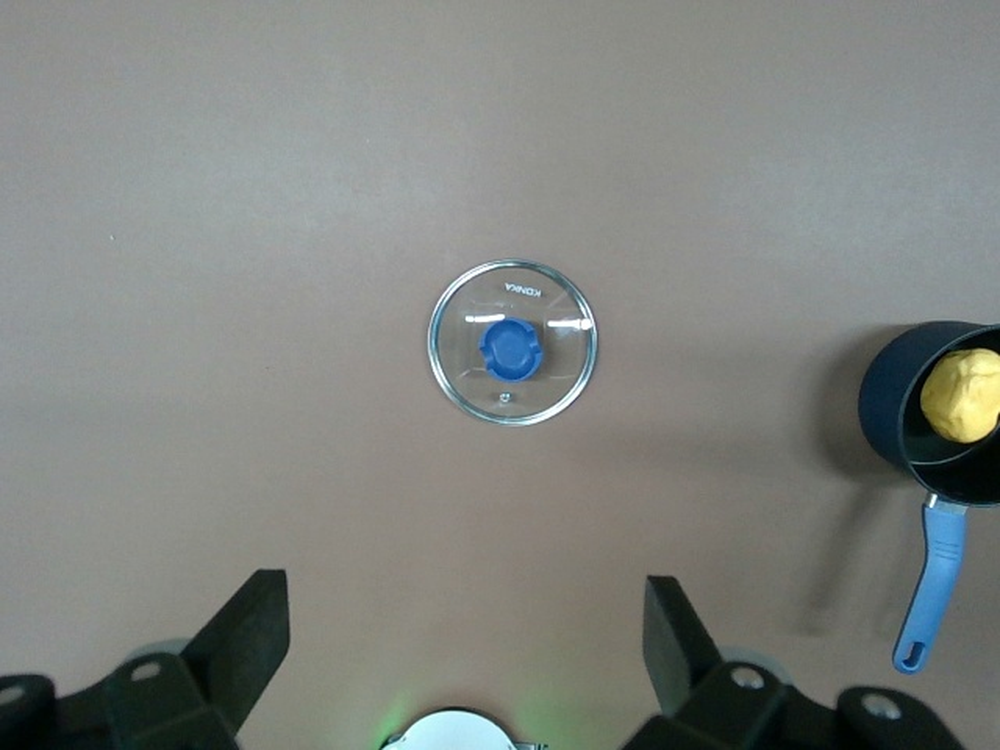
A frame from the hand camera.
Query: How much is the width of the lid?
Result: about 173 mm
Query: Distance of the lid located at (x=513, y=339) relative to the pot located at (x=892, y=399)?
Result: about 357 mm
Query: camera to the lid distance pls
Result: about 572 mm
